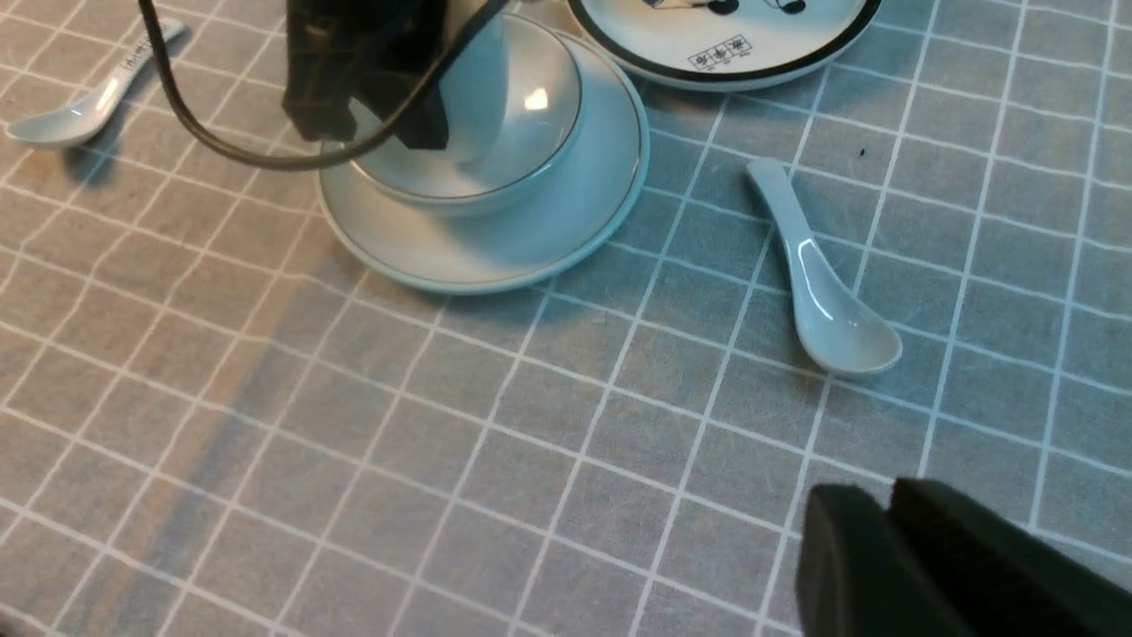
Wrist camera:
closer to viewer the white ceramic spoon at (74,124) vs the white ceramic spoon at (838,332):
The white ceramic spoon at (838,332).
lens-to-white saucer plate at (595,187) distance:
16.8 inches.
